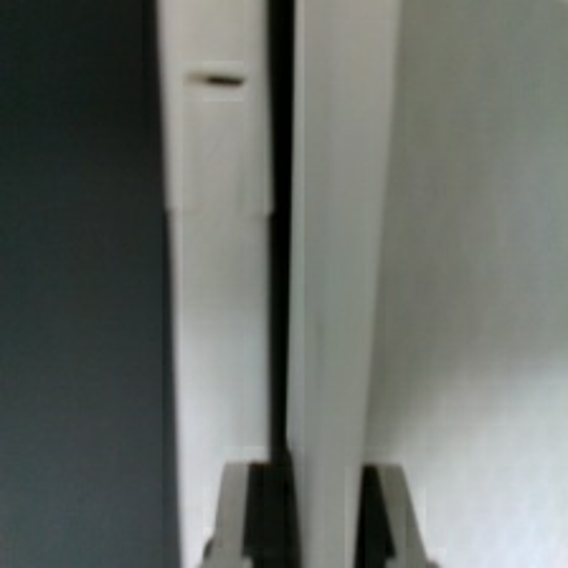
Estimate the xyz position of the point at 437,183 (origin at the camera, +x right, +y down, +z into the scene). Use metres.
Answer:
(0.031, -0.011, 0.083)

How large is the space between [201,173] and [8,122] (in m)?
0.063

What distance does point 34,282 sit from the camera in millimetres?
116

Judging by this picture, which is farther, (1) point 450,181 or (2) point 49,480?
(2) point 49,480

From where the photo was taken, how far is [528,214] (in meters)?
0.085

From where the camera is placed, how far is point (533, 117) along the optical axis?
0.268ft

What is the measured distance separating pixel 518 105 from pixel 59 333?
0.123 meters

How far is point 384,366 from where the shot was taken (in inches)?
3.51

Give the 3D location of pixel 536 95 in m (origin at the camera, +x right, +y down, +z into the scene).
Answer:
(0.050, -0.021, 0.081)

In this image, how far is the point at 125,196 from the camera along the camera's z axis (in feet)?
0.370

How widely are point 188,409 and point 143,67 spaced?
54mm

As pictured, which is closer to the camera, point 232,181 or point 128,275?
point 232,181

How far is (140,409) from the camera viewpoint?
4.80 inches

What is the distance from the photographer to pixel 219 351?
0.092 m

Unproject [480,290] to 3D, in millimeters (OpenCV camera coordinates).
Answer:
(42, 1, 87)

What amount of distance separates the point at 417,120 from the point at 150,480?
98mm

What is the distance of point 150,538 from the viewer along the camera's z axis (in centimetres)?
12.9

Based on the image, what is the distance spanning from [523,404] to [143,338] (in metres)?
0.100

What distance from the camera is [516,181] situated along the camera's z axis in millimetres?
84

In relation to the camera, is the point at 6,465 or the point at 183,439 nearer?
the point at 183,439

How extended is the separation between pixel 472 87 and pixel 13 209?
11.9 centimetres
